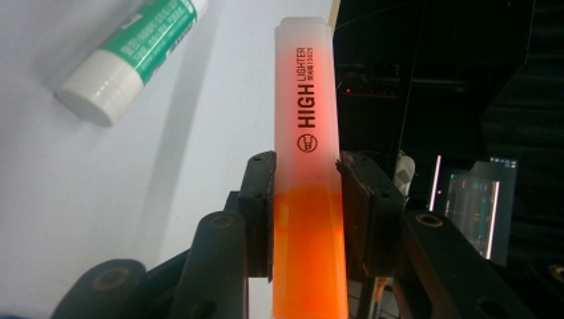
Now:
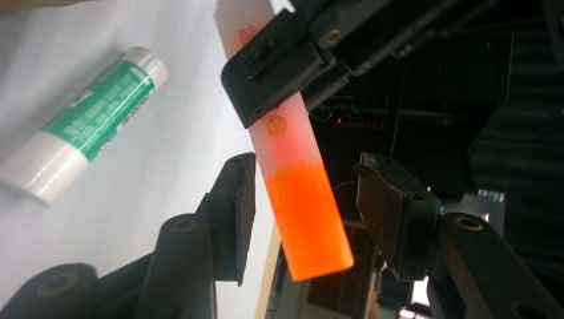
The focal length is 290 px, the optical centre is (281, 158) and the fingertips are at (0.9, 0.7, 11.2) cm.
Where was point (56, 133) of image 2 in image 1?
[114, 52]
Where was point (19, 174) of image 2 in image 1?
[85, 87]
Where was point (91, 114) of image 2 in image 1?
[143, 36]
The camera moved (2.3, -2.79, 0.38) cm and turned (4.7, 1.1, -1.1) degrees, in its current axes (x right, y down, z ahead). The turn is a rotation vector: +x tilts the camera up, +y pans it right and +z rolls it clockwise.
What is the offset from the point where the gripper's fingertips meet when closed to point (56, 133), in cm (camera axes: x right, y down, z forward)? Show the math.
Match in image 1: (114, 52)
Lens distortion: small
Corrected for the turn = (114, 52) rotated by (-4.7, -1.1, 1.1) degrees = (113, 74)
Shift in y = 74 − 133 = -59 px
Pixels from centre = 74 − 158 = -84 px
Depth = (focal length × move down − pixels from centre × move ahead) / shift = (290 × (-2.79) − (-84) × 0.38) / (-59) = (-809.1 − (-31.92)) / (-59) = -777.18 / (-59) = 13.2 cm
Right of the camera = (x − centre x) × depth / focal length = (56 − 281) × 13.2 / 290 = -10.2 cm
Down from the camera = (y − centre y) × depth / focal length = (133 − 158) × 13.2 / 290 = -1.1 cm
From the fingertips = (right, down, depth) − fingertips = (-10.2, -1.1, 13.2) − (0.9, 0.7, 11.2) = (-11.1, -1.8, 2.0) cm
Is that point where the fingertips would close? no
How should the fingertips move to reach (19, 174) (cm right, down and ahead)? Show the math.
Match in image 1: (85, 87)
Lens distortion: small
Corrected for the turn = (85, 87) rotated by (-4.7, -1.1, 1.1) degrees = (81, 107)
Shift in y = 107 − 174 = -67 px
Pixels from centre = 107 − 158 = -51 px
Depth = (focal length × move down − pixels from centre × move ahead) / shift = (290 × (-2.79) − (-51) × 0.38) / (-67) = (-809.1 − (-19.38)) / (-67) = -789.72 / (-67) = 11.8 cm
Right of the camera = (x − centre x) × depth / focal length = (19 − 281) × 11.8 / 290 = -10.7 cm
Down from the camera = (y − centre y) × depth / focal length = (174 − 158) × 11.8 / 290 = 0.7 cm
From the fingertips = (right, down, depth) − fingertips = (-10.7, 0.7, 11.8) − (0.9, 0.7, 11.2) = (-11.6, 0.0, 0.6) cm
Is that point where the fingertips would close? no
